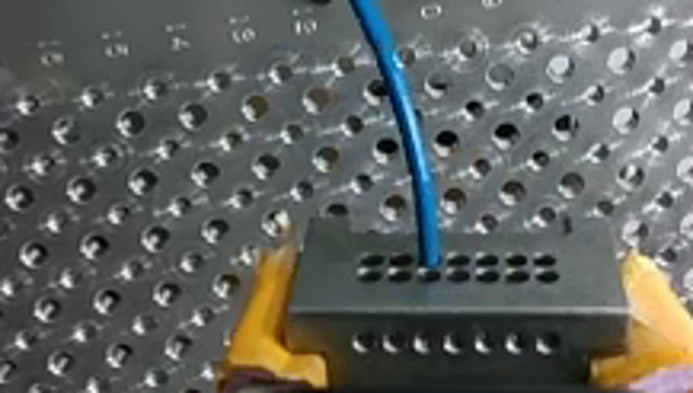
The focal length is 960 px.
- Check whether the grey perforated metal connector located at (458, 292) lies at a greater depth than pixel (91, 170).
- no
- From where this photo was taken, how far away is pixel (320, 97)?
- 31.3 cm
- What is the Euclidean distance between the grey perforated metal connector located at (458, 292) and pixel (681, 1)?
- 20.6 cm
